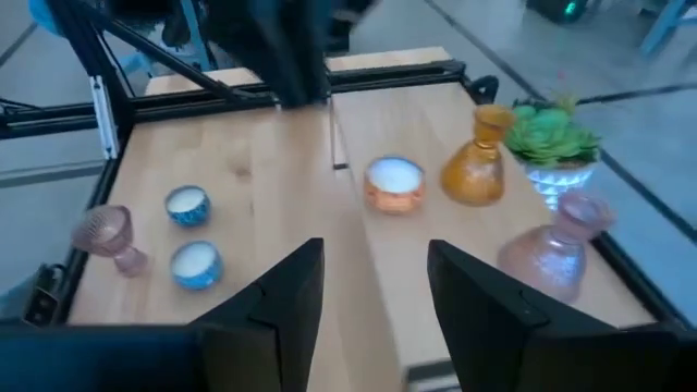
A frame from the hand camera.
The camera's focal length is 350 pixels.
Q: depth check: the spot at column 249, row 90 vs the low round cream-topped holder near column 392, row 184, which is farther
(A) the spot at column 249, row 90 (B) the low round cream-topped holder near column 392, row 184
A: A
Q: Give me the depth of the spot at column 399, row 282.
(A) 31.0 cm (B) 66.9 cm
A: A
Q: How far away from the viewer does the spot at column 240, row 213 sit?
(A) 13.5 cm (B) 112.2 cm (C) 27.4 cm (D) 55.4 cm
A: D
